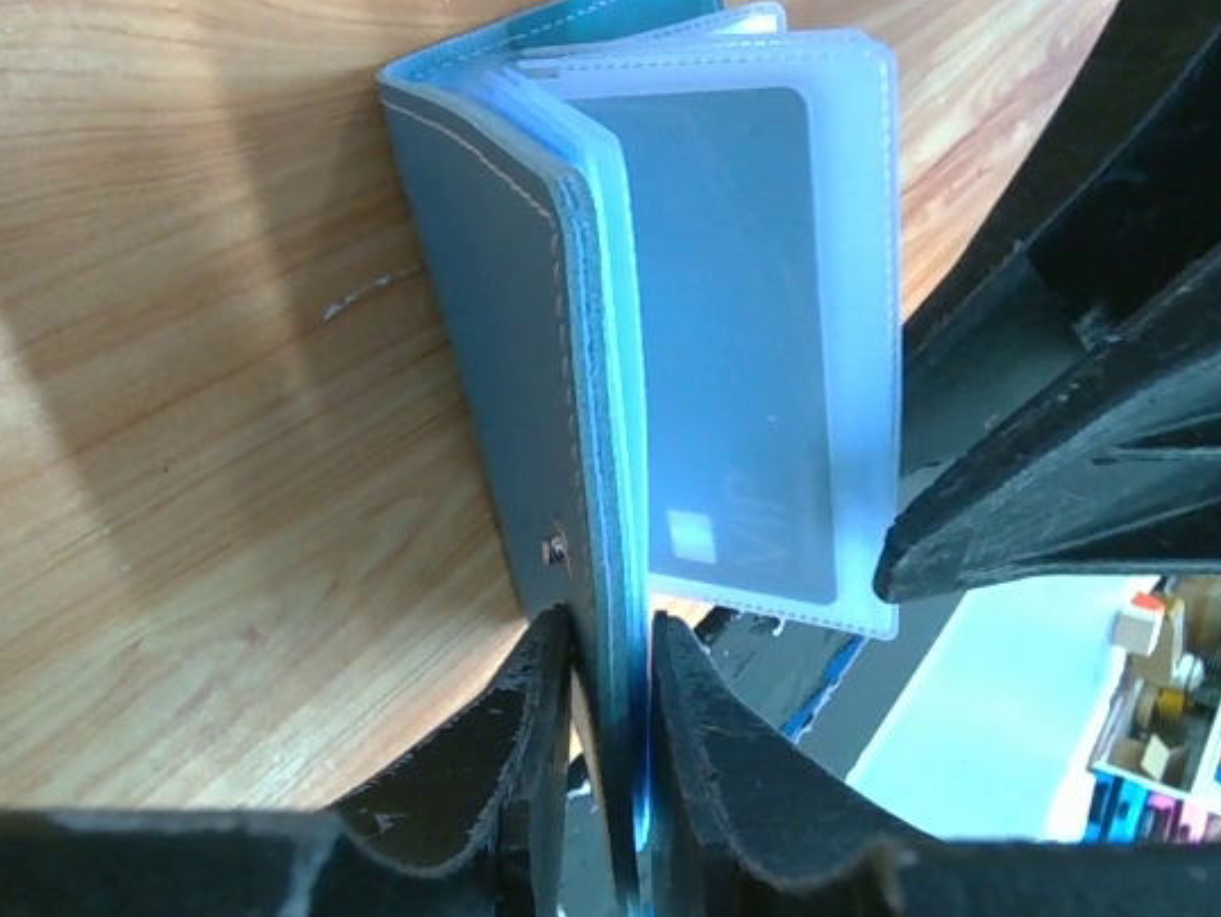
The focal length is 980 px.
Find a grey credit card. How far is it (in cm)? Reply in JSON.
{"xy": [713, 144], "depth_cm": 12.6}
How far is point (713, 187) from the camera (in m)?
0.129
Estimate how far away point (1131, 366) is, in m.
0.131
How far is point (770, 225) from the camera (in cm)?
12.8
